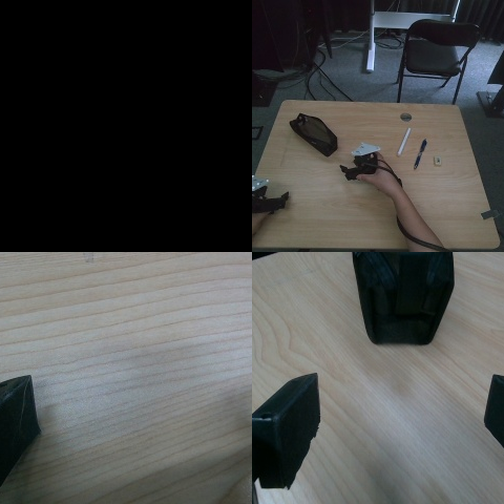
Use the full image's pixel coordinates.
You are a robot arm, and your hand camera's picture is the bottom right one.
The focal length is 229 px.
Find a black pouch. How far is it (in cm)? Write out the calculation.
Location: (402, 296)
Edge pixels: (359, 298), (448, 298)
Size in the image = 448 - 359 = 89 px
Physical size: about 6.8 cm
Distance = focal length * physical size / size in the image = 229 * 6.8 / 89 = 17.5 cm
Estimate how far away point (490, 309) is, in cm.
24.0
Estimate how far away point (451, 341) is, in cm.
20.9
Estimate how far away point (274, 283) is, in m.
0.28
